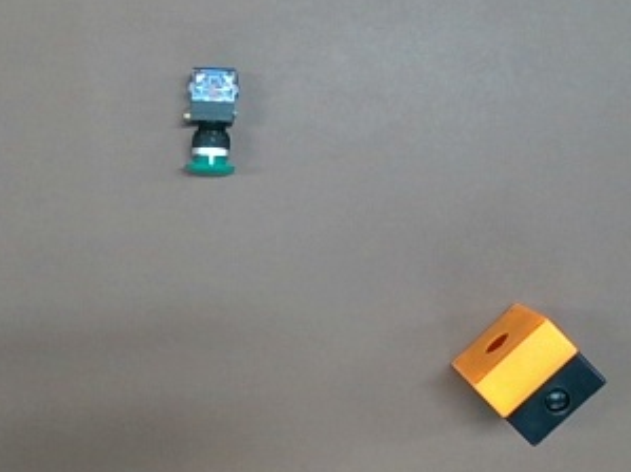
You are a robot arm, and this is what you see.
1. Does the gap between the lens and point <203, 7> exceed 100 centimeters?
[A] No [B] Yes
A
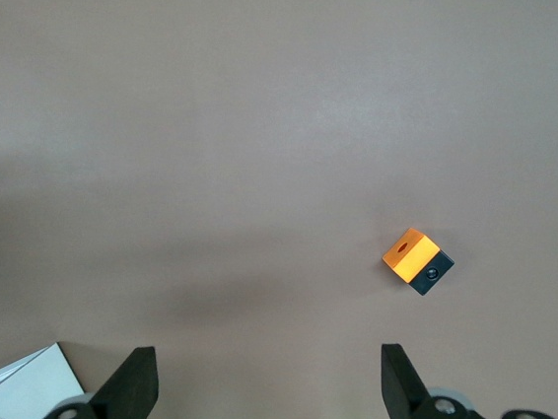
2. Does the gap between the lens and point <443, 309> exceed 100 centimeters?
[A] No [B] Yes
A
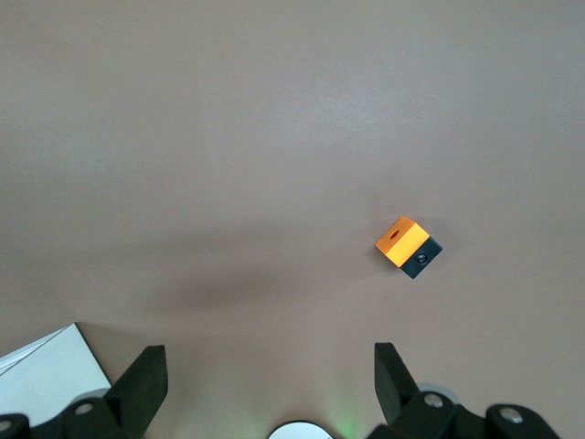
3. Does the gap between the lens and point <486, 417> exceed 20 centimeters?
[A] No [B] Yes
A
